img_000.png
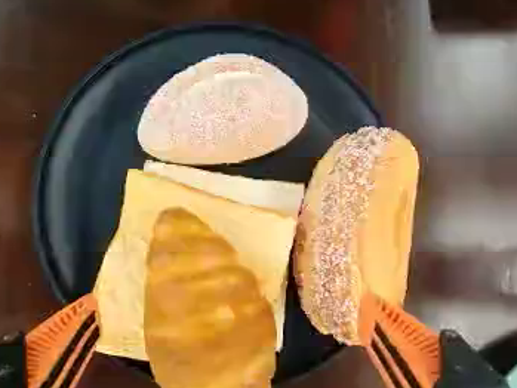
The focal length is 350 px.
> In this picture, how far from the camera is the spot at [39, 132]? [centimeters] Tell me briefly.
Around 24.0 cm.
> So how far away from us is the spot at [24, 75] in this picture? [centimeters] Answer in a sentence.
The depth is 24.5 cm.
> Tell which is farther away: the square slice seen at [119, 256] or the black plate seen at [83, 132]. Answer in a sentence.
The farther one is the black plate.
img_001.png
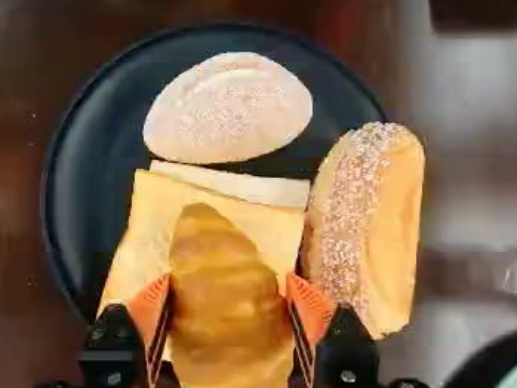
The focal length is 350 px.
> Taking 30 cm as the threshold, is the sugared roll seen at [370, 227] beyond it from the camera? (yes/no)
No
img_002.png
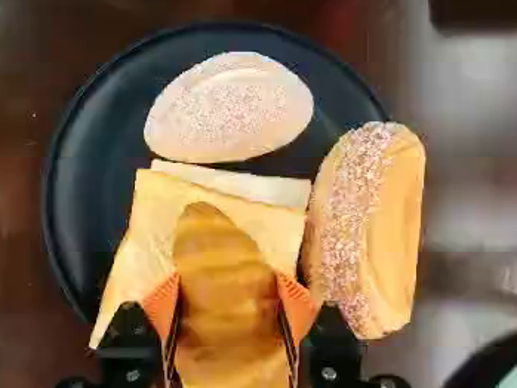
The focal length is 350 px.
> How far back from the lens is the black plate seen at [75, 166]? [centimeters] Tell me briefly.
23.2 cm.
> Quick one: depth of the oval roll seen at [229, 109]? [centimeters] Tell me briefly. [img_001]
Roughly 21.3 cm.
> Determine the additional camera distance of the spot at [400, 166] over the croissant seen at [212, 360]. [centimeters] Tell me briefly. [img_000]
Something like 6.5 cm.
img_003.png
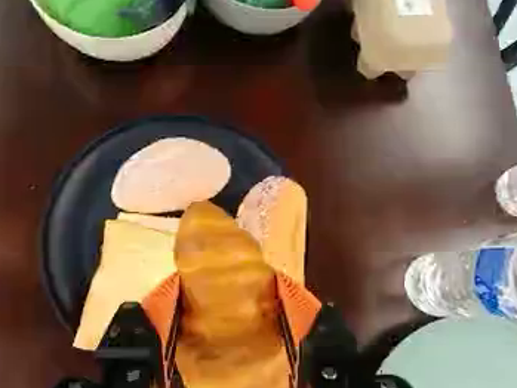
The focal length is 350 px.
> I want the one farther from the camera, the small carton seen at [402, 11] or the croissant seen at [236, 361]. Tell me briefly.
Farther: the small carton
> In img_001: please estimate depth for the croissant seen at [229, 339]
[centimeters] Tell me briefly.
Maybe 16.0 cm.
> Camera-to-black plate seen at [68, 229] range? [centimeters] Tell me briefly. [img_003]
Approximately 32.0 cm.
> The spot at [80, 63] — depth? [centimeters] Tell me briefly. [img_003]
About 38.5 cm.
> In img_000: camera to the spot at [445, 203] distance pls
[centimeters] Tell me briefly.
Estimated at 28.7 cm.
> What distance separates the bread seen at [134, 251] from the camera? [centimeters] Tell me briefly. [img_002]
Approximately 20.0 cm.
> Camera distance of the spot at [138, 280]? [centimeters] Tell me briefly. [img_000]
19.6 cm, roughly.
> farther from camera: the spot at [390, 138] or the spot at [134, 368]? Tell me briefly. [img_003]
The spot at [390, 138], by depth.
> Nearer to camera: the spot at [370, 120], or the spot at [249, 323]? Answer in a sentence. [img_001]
I'd say the spot at [249, 323].
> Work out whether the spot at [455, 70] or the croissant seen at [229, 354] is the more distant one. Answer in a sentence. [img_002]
I think the spot at [455, 70].
